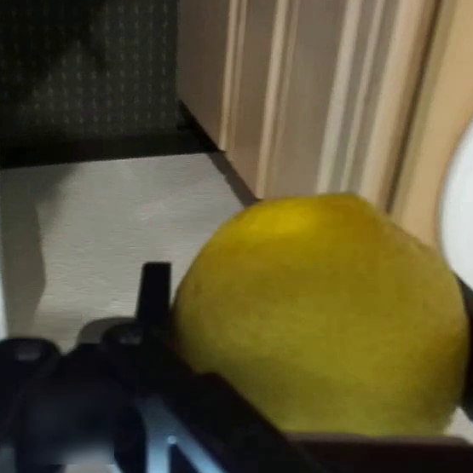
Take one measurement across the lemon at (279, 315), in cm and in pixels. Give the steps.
Physical span ≈ 6.3 cm
Edge pixels: (174, 315), (466, 315)
Apparent span = 466 − 174 = 292 px
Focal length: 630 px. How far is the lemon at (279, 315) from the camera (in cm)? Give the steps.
Distance = focal length × physical span / apparent span = 630 × 6.3 / 292 = 13.6 cm
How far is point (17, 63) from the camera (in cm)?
108.2
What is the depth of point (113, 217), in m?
0.90
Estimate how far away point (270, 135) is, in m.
0.72
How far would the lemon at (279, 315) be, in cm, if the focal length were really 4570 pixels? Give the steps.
Distance = focal length × physical span / apparent span = 4570 × 6.3 / 292 = 98.6 cm
